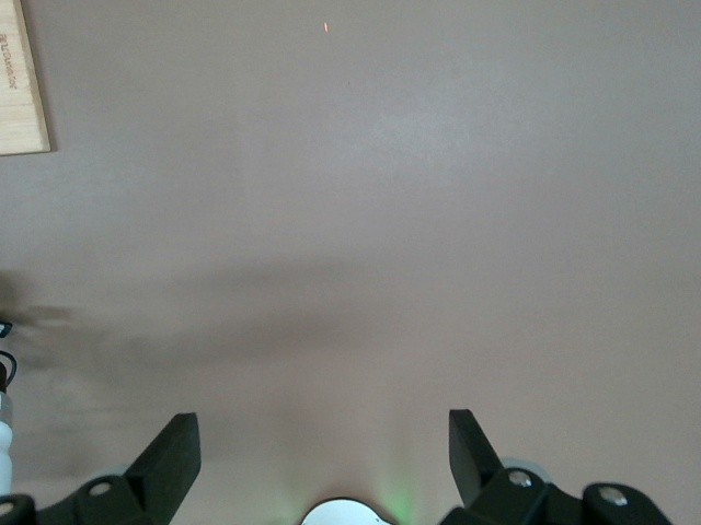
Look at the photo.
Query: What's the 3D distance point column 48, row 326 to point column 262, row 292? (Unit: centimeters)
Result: Point column 262, row 292 lies at a distance from point column 48, row 326 of about 34.9 cm.
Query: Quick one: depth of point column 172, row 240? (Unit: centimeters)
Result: Point column 172, row 240 appears at a camera distance of 63.6 cm.
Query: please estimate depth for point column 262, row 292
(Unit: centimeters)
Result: From the lens, point column 262, row 292 is about 65.0 cm away.
